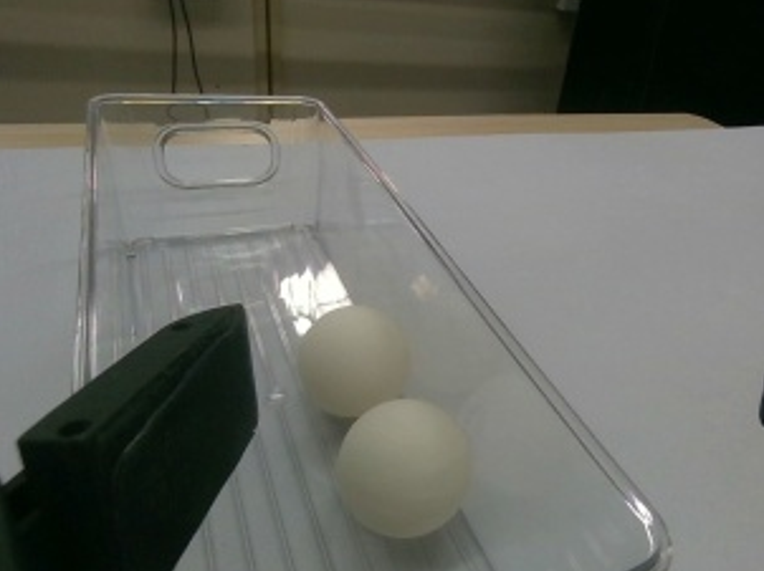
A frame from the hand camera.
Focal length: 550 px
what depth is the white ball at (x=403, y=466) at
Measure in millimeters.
156mm.
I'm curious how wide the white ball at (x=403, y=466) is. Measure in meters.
0.039m wide.
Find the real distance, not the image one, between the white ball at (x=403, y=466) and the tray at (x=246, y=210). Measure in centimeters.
19.6cm or so.
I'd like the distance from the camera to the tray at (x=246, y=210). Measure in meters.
I'd estimate 0.298m.
